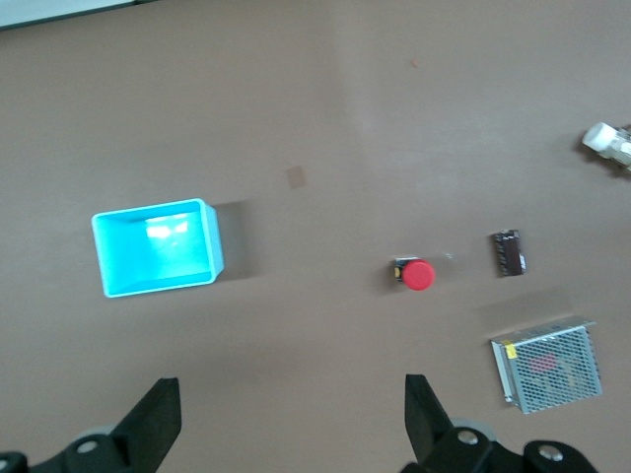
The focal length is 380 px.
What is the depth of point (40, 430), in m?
0.57
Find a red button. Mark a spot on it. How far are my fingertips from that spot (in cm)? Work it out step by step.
Where the fingertips would meet: pixel (294, 385), depth: about 16.4 cm
Red button: pixel (419, 275), depth: about 47.4 cm
Ahead = object depth - fingertip depth = 47.4 - 16.4 = 31.0 cm
Right of the fingertips: about 13.5 cm
Down from the fingertips: about -1.9 cm
Straight-line distance = sqrt(ahead^2 + right^2 + down^2) = sqrt(31.0^2 + 13.5^2 + (-1.9)^2) = 33.9 cm
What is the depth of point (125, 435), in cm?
11.3
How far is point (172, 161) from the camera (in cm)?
55.1
